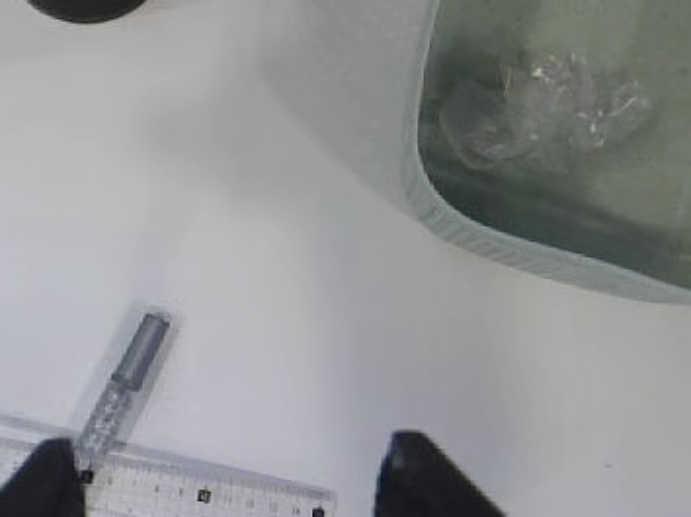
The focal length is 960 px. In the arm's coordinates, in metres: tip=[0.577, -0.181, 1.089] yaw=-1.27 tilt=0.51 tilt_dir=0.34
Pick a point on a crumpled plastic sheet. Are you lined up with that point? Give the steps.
Crumpled plastic sheet: pixel (539, 100)
Spot straight below the gripper: (225, 377)
Gap right in the picture ≈ 0.133 m
Gap up in the picture ≈ 0.116 m
Picture right, in the arm's axes = (cos(yaw), sin(yaw)) = (cos(-1.27), sin(-1.27)) = (0.296, -0.955)
Picture up, in the arm's axes = (-sin(yaw), cos(yaw)) = (0.955, 0.296)
Move = gap right * picture right + gap up * picture up = 0.133 * (0.296, -0.955) + 0.116 * (0.955, 0.296) = (0.150, -0.093) m
Goal = tip + move = (0.577, -0.181) + (0.150, -0.093) = (0.727, -0.274) m
Length of the move = sqrt(0.150^2 + (-0.093)^2) = 0.176 m
Lined up (within 0.02 m)? 0.176 >= 0.02, so no
